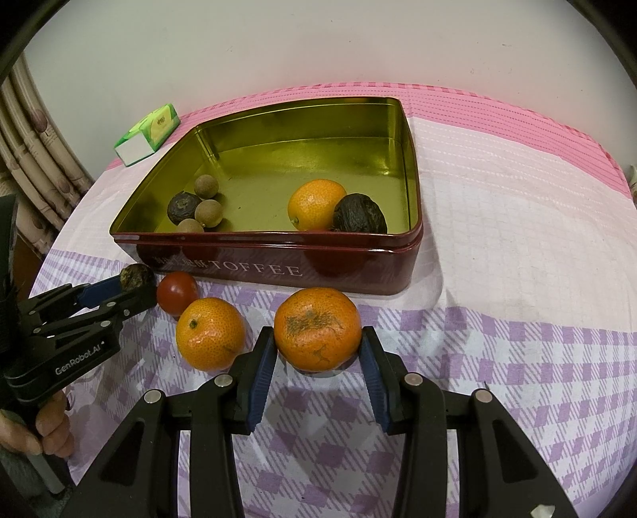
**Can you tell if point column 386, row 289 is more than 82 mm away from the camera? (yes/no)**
Yes.

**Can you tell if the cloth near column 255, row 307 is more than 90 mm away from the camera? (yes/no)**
Yes.

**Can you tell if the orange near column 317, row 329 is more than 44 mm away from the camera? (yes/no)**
Yes.

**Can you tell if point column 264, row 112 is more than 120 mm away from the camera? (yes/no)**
Yes.

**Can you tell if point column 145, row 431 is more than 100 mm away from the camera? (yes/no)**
No.

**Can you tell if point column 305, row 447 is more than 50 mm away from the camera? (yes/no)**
Yes.

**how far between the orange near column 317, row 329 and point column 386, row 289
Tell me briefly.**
Straight-line distance, the orange near column 317, row 329 to point column 386, row 289: 51 mm.

